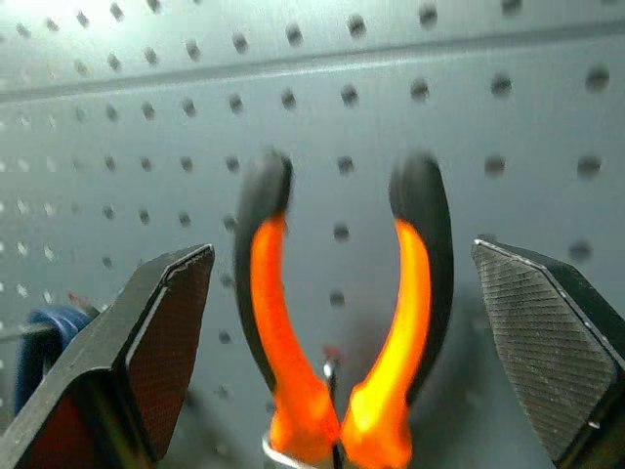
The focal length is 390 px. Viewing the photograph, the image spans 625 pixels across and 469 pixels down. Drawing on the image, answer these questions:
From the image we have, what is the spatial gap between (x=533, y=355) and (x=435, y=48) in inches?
4.39

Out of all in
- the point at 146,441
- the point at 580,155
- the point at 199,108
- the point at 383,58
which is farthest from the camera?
the point at 199,108

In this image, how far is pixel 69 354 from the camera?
6.1cm

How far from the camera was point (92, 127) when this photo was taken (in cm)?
19.9

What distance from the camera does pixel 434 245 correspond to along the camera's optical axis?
97 millimetres

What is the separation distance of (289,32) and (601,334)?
0.149 metres

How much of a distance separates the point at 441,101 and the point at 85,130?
17.6 centimetres

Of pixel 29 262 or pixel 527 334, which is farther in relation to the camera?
pixel 29 262

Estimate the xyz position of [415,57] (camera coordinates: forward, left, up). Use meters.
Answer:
(0.142, -0.040, 0.066)

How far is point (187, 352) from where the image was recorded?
8.1cm

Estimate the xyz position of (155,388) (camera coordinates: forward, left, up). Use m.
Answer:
(0.067, 0.026, -0.027)

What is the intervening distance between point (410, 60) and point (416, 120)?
23mm

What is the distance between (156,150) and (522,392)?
0.572ft

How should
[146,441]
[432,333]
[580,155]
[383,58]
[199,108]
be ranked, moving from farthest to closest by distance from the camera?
[199,108] → [383,58] → [580,155] → [432,333] → [146,441]

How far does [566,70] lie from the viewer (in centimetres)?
12.6

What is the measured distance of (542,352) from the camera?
74mm

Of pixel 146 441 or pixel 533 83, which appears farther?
pixel 533 83

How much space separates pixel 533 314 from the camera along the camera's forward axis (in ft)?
0.250

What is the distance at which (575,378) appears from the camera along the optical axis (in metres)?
0.064

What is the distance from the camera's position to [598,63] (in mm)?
122

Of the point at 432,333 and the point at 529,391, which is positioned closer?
the point at 529,391

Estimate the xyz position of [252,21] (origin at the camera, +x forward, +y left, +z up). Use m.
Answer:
(0.163, 0.023, 0.091)

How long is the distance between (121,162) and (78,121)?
0.036m
